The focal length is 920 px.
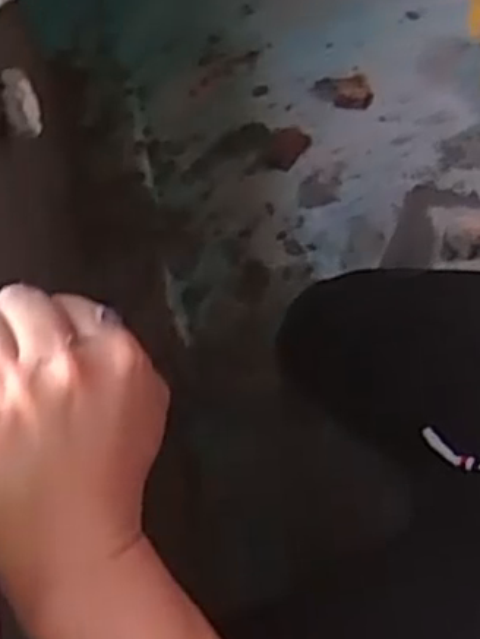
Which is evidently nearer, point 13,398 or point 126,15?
point 13,398

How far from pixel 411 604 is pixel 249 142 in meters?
0.746

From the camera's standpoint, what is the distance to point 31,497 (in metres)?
0.329

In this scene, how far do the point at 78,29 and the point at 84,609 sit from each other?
3.637 ft

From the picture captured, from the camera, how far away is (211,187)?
1.200 metres

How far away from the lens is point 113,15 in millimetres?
1335

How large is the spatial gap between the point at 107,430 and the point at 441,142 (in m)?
0.952

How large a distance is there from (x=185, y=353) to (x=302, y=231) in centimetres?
22.8

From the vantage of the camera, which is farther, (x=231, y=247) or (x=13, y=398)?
(x=231, y=247)

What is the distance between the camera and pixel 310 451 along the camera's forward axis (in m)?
0.910

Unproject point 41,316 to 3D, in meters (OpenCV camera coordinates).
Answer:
(-0.074, -0.001, 0.347)

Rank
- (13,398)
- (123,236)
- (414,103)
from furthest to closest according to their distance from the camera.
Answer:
(414,103), (123,236), (13,398)

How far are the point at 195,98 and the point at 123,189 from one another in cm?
19.6

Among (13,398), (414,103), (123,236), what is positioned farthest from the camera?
(414,103)

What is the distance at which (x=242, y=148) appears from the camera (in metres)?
1.235

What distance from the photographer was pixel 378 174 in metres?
1.178

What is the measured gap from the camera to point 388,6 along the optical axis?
1.359 metres

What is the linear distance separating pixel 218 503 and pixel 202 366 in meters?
0.183

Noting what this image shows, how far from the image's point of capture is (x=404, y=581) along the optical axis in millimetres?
669

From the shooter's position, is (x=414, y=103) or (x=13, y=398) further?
(x=414, y=103)

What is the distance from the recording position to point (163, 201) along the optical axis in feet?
3.880

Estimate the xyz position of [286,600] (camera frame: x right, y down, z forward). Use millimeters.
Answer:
(34, 208, 694)

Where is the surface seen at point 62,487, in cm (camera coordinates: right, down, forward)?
(-6.4, 6.0, 33.4)
